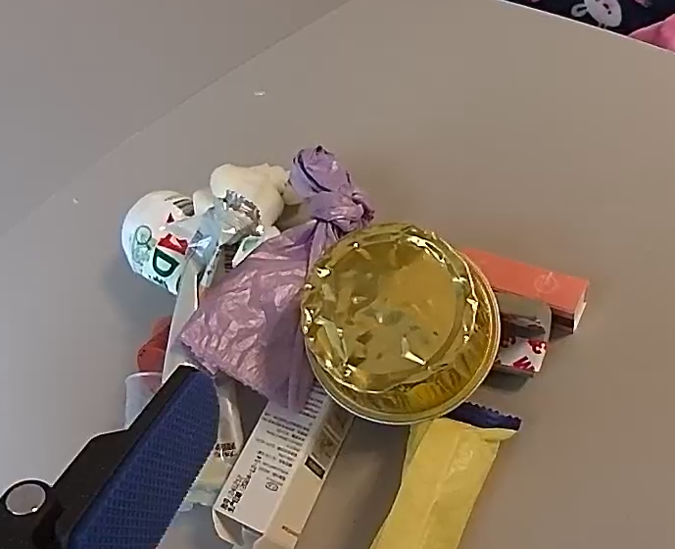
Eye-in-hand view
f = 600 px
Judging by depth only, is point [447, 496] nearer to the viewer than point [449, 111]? Yes.
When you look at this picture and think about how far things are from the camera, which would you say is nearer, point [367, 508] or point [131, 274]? point [367, 508]
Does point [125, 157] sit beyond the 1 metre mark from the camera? No.
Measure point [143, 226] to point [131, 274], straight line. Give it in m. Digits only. 0.053
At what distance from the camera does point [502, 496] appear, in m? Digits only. 0.228
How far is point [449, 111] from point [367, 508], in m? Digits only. 0.266
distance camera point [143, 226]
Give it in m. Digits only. 0.335
